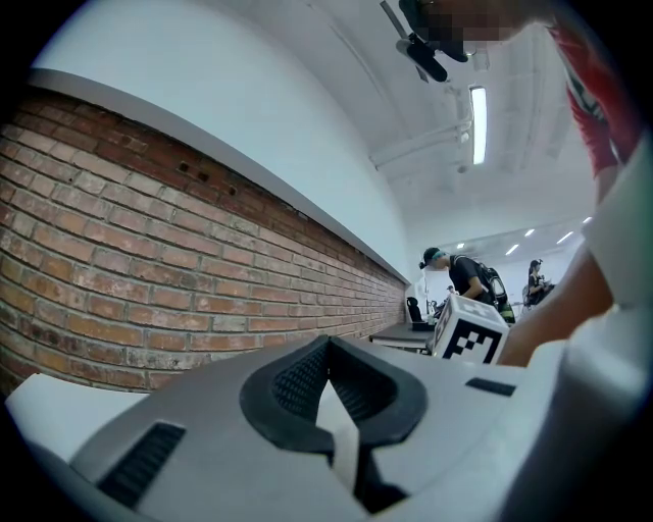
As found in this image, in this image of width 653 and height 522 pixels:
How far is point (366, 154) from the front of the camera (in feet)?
5.656

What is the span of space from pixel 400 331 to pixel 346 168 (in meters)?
1.529

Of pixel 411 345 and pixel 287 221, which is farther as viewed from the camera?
pixel 411 345

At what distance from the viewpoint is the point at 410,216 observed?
3.050m

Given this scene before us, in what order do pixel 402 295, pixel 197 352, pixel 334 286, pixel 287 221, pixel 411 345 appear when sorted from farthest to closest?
pixel 402 295 → pixel 411 345 → pixel 334 286 → pixel 287 221 → pixel 197 352

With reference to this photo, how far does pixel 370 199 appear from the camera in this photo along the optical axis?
4.621 feet

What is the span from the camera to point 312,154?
73.3 cm

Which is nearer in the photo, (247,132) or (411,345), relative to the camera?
(247,132)

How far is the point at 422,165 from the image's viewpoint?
2063 millimetres

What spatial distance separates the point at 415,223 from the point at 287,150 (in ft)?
10.433

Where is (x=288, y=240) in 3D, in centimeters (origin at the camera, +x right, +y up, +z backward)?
(-17.3, 9.5, -69.9)

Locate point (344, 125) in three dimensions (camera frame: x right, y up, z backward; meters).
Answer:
(0.194, 1.405, -1.298)

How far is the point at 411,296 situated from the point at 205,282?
3066 millimetres

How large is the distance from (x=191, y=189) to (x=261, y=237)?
0.311 metres

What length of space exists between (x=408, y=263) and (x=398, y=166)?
1.726 meters

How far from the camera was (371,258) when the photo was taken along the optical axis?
138.0 cm

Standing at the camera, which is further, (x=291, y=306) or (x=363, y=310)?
(x=363, y=310)

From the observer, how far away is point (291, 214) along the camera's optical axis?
29.03 inches

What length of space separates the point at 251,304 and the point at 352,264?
2.693 feet

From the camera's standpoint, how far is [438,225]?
2.679 meters

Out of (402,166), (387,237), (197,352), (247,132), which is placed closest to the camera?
(197,352)

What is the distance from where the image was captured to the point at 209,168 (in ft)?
1.434

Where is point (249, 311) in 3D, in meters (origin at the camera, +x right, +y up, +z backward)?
(-0.270, -0.181, -0.500)
